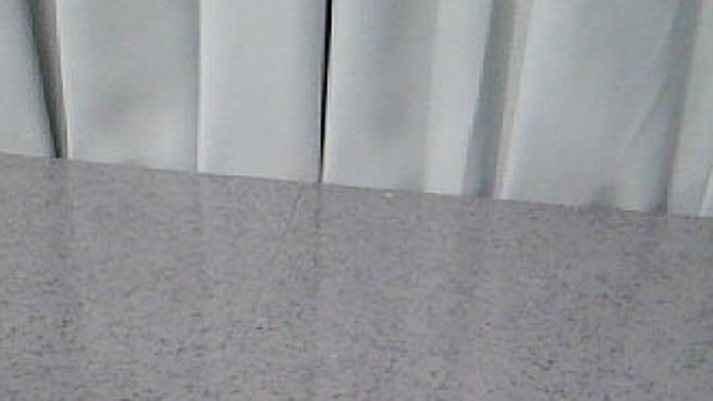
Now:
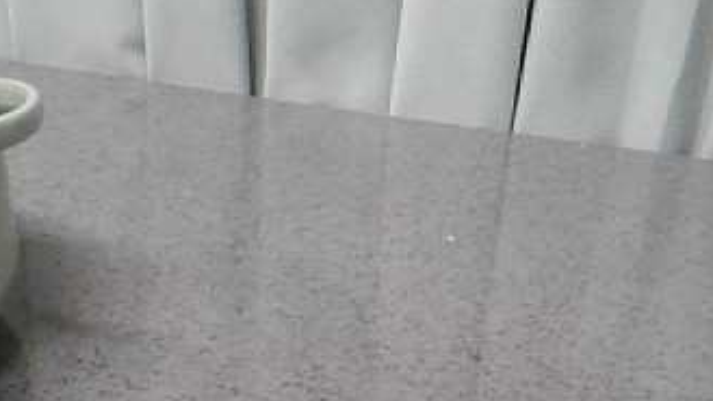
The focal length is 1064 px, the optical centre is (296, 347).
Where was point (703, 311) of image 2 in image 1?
[503, 383]
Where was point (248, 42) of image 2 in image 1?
[46, 103]
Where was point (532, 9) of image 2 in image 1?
[328, 62]
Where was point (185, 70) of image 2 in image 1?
out of view
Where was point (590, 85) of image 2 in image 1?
[391, 134]
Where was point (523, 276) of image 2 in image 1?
[333, 359]
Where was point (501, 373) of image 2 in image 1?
out of view
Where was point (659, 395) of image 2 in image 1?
out of view
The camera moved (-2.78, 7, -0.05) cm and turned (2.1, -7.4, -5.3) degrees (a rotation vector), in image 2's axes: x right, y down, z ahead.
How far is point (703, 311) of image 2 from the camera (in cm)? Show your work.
Match in image 1: (503, 383)
Lens distortion: small
With the camera's turn undone = (503, 383) rotated by (-2.1, 7.4, 5.3) degrees = (644, 450)
Shift in y = 450 - 311 = 139 px
Pixels from centre = 450 - 347 = 103 px
Depth = (focal length * move down - pixels from centre * move ahead) / shift = (1064 * 7 - 103 * (-0.05)) / 139 = (7448 - (-5.15)) / 139 = 7453.15 / 139 = 53.6 cm
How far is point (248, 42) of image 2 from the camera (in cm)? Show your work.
Match in image 1: (46, 103)
Lens distortion: small
With the camera's turn undone = (46, 103) rotated by (-2.1, 7.4, 5.3) degrees = (210, 133)
Shift in y = 133 - 42 = 91 px
Pixels from centre = 133 - 347 = -214 px
Depth = (focal length * move down - pixels from centre * move ahead) / shift = (1064 * 7 - (-214) * (-0.05)) / 91 = (7448 - 10.7) / 91 = 7437.3 / 91 = 81.7 cm
